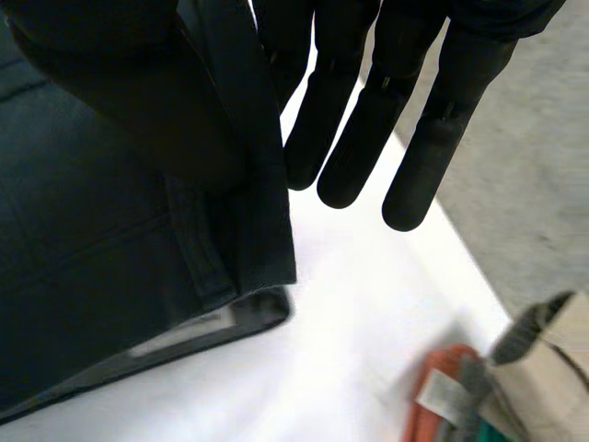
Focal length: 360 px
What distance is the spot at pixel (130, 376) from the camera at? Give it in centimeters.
20.7 centimeters.
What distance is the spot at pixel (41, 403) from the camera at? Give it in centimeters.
17.8 centimeters.
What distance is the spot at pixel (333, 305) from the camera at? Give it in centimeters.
33.3 centimeters.
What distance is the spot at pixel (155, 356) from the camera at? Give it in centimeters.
21.8 centimeters.
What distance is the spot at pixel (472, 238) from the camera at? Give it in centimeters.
62.4 centimeters.
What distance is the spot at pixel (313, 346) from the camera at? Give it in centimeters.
29.8 centimeters.
